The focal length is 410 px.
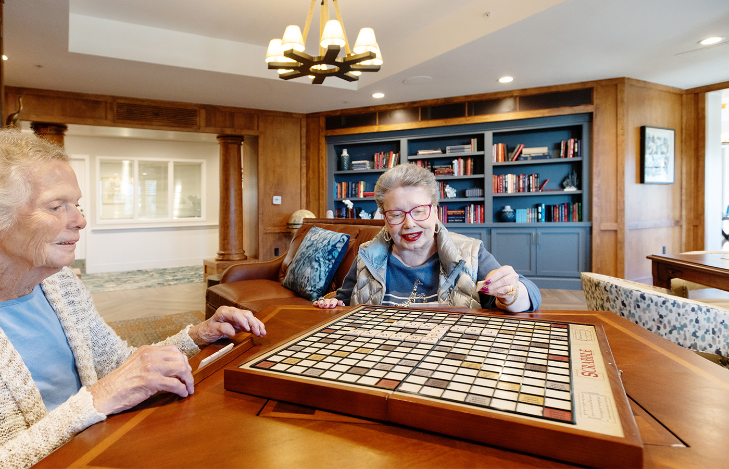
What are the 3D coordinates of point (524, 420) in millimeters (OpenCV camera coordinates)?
(207, 240, 530)

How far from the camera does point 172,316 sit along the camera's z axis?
171 inches

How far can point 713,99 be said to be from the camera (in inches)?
215

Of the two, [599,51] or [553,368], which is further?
[599,51]

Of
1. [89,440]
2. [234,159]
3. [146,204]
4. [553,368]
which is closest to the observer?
[89,440]

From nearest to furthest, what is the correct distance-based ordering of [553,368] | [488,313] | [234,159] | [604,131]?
[553,368], [488,313], [604,131], [234,159]

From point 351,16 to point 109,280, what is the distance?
5.60 metres

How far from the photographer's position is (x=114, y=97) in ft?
18.1

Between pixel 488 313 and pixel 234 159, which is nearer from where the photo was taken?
pixel 488 313

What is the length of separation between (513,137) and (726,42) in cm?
242

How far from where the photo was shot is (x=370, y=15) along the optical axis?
4.08 metres

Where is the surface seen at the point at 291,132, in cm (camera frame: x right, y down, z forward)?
(-119, -167, 675)

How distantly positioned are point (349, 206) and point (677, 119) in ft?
15.5

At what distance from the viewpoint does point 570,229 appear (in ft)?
17.8

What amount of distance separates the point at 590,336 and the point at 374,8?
388cm

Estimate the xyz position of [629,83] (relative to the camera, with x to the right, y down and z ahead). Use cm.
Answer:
(330, -188, 511)

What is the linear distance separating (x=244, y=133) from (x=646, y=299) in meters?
5.89

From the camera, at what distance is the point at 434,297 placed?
1679mm

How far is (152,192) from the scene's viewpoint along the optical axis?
8.03m

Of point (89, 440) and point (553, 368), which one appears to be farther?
point (553, 368)

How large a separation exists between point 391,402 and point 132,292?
236 inches

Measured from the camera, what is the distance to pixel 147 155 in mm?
7840

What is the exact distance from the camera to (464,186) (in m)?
6.33
